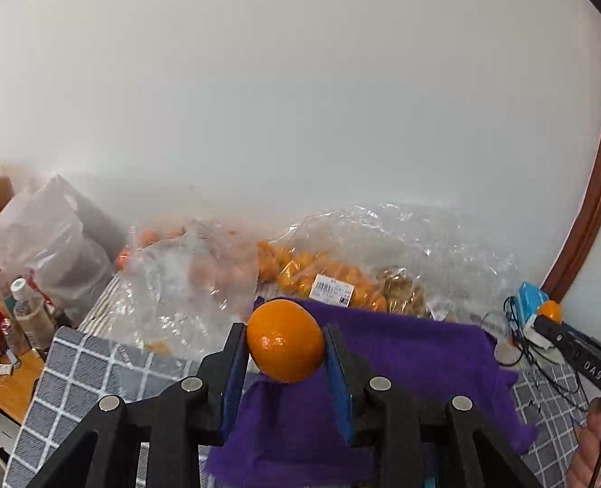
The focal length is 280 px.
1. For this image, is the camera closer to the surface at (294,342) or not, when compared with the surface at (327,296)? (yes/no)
yes
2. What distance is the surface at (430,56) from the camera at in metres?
0.318
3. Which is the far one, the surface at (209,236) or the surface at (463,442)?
surface at (209,236)
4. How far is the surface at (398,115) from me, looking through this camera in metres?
0.369
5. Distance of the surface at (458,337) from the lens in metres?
0.348
